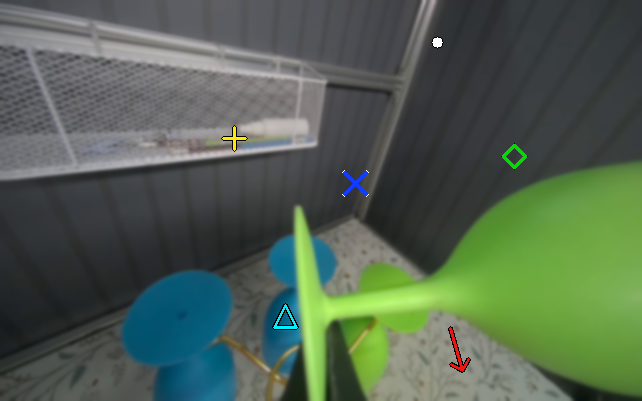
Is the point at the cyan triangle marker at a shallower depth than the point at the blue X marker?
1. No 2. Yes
2.
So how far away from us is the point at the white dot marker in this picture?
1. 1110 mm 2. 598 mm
2.
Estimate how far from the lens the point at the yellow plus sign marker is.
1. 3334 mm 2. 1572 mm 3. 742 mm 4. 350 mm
4.
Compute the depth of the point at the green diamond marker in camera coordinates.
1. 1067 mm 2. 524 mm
2.
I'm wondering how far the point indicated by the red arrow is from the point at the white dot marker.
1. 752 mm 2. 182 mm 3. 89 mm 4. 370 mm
1.
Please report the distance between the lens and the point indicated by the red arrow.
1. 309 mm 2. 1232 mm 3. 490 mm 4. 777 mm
3.
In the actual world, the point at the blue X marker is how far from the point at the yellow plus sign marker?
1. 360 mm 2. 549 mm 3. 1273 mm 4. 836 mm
2.
